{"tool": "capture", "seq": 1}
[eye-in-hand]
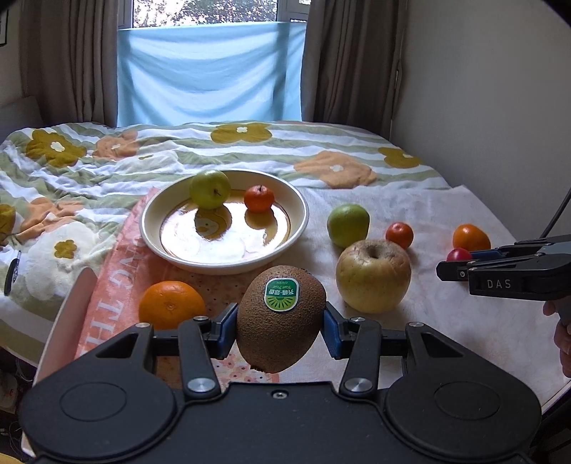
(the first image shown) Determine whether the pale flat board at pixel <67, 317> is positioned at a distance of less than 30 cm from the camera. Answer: yes
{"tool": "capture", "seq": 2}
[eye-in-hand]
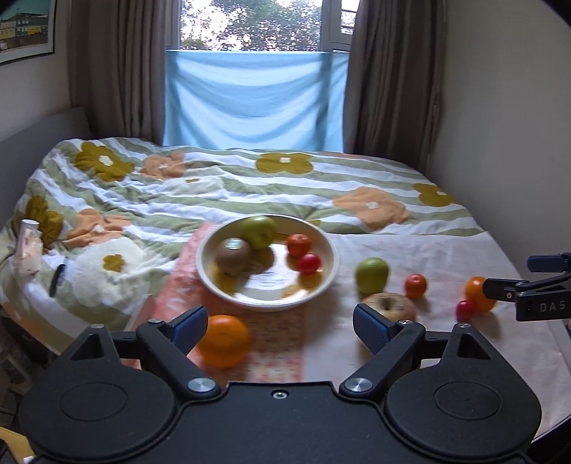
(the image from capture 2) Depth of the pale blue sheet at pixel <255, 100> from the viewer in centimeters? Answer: 142.9 cm
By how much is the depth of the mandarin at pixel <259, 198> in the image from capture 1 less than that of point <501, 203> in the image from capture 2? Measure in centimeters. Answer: 51.0 cm
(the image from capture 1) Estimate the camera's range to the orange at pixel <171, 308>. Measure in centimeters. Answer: 18.8 cm
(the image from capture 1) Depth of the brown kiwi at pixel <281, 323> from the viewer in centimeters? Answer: 12.2 cm
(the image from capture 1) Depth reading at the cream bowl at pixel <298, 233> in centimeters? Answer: 27.3 cm
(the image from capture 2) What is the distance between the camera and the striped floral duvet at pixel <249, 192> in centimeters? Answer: 98.8 cm
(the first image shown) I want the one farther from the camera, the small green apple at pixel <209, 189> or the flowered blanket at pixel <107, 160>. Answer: the flowered blanket
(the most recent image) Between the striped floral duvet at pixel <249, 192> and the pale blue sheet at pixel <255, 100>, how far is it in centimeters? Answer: 81.7 cm
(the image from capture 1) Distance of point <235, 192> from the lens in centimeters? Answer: 38.0 cm
